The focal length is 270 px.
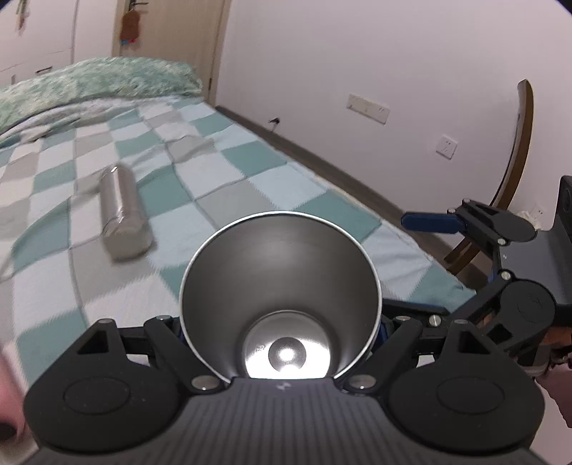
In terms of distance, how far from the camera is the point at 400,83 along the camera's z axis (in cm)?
103.3

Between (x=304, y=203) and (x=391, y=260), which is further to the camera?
(x=304, y=203)

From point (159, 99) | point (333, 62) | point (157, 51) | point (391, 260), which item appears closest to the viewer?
point (391, 260)

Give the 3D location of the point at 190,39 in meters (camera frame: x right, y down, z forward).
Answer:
(-0.734, -1.512, 1.514)

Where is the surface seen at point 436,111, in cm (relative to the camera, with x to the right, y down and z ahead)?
(67.9, -57.7, 97.2)

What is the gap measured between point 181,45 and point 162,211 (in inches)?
76.08

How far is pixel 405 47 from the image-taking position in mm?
923

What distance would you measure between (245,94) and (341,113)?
0.87m

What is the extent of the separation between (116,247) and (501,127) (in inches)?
51.50

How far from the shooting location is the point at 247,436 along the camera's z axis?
0.143 ft

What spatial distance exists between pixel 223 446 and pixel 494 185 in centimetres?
129.0

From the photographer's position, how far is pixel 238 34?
5.250 feet

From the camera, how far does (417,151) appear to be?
3.663 feet

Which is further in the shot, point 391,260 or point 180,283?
point 391,260

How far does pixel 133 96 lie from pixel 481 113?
131.9 cm

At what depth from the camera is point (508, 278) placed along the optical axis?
12.1 centimetres

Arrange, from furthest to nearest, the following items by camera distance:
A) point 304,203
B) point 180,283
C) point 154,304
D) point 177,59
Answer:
point 177,59 → point 304,203 → point 180,283 → point 154,304

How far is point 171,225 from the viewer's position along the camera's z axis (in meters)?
0.32

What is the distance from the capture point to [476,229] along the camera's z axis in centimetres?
17.0

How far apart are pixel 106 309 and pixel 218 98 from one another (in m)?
2.28

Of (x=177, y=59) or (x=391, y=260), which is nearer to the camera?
(x=391, y=260)

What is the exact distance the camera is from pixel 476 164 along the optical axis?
0.93m

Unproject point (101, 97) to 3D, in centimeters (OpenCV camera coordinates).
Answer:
(-54.6, -41.3, 56.1)
